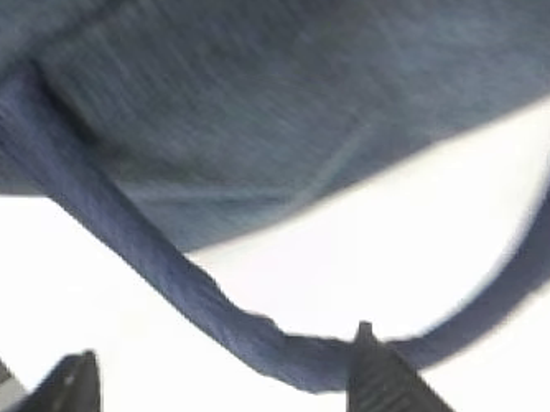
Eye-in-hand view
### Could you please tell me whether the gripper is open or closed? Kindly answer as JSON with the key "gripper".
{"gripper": "open"}

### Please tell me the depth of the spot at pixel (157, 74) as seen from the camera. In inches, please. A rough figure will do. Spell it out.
Six inches

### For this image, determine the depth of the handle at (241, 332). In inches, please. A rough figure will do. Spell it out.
Seven inches

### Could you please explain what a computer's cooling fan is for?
A cooling fan moves air through the computer to keep its parts from overheating.

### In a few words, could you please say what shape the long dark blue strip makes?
A wide, curved U shape

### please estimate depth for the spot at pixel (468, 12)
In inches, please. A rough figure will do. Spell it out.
Seven inches

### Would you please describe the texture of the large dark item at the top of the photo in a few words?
Soft, fabric-like texture

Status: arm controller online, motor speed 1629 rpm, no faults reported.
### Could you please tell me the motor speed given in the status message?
The motor speed is 1629 rpm.

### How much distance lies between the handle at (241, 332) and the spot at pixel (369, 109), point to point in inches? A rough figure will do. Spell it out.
Three inches

